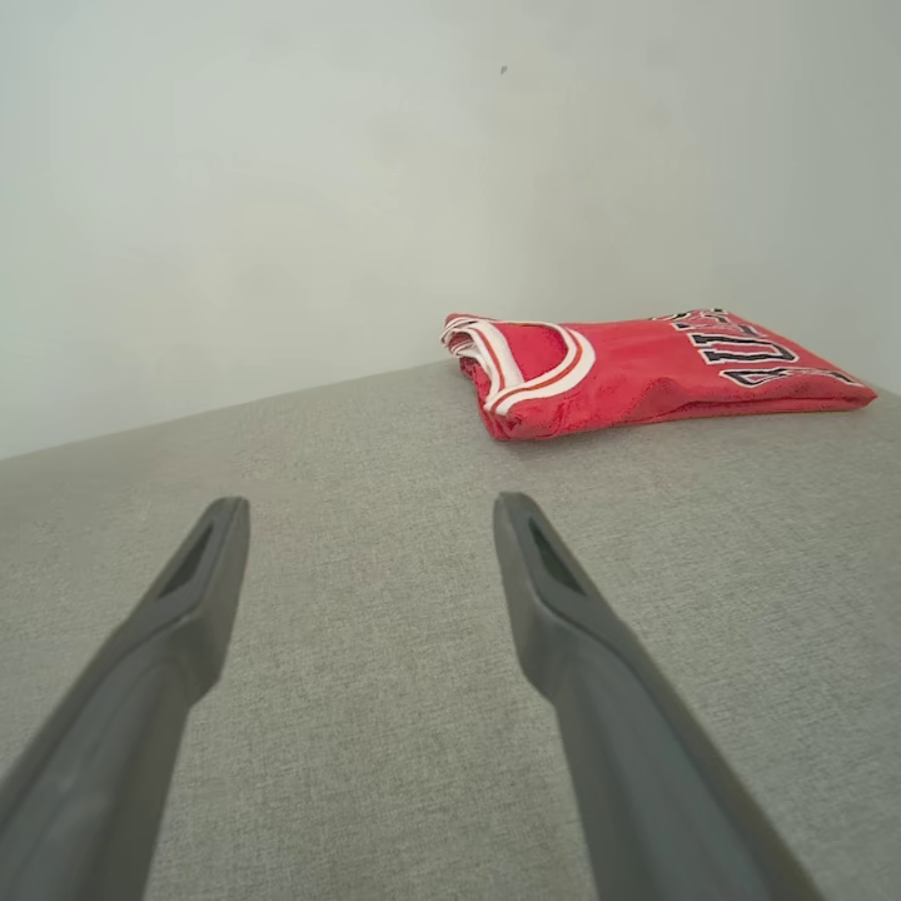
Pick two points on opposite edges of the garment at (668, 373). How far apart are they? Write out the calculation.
True size: about 20.6 cm
Edge pixels: (469, 377), (838, 370)
Size in pixels = sqrt((838 - 469)^2 + (377 - 370)^2) = 369 px
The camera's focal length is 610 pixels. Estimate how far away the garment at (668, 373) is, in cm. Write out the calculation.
Depth = focal length * true size / size in pixels = 610 * 20.6 / 369 = 34.1 cm
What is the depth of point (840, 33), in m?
0.562
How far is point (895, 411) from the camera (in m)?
0.321
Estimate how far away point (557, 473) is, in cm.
30.3
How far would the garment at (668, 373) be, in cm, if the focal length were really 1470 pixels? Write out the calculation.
Depth = focal length * true size / size in pixels = 1470 * 20.6 / 369 = 82.1 cm
